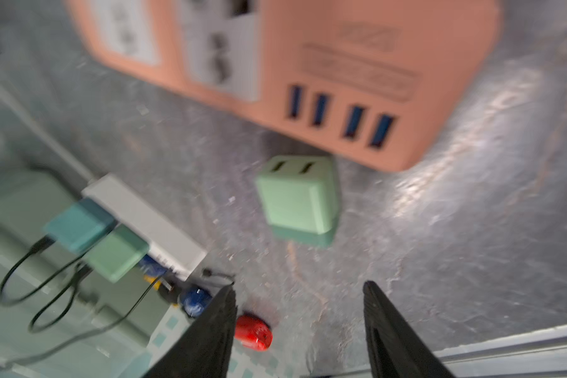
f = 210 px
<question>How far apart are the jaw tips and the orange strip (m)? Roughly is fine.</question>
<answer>approx. 0.09 m</answer>
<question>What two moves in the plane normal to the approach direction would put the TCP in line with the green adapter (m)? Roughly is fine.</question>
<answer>right 0.00 m / up 0.03 m</answer>
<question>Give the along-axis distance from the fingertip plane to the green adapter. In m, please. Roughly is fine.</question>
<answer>approx. 0.04 m</answer>
